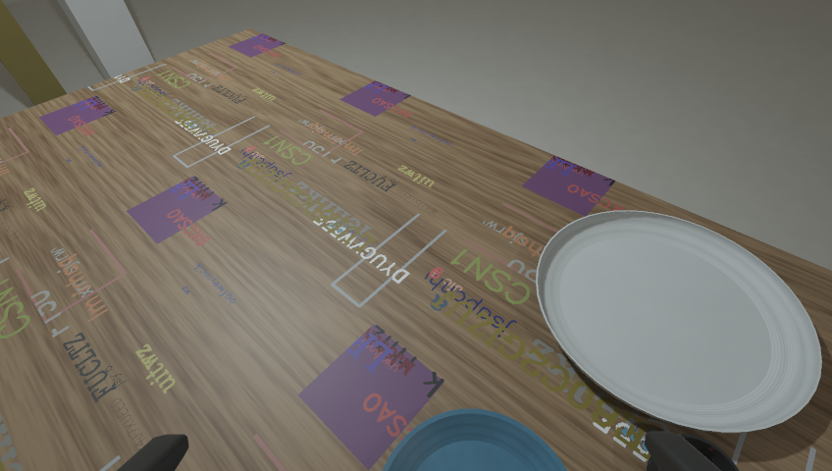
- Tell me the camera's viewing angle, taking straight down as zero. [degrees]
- 43 deg
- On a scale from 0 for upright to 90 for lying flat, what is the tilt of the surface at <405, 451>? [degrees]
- 54 deg
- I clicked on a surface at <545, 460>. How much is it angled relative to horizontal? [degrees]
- 37 deg
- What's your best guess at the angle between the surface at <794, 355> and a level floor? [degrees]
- 25 deg
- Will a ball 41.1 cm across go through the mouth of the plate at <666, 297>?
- No
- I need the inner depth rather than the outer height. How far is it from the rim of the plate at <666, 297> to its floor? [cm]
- 1.6 cm
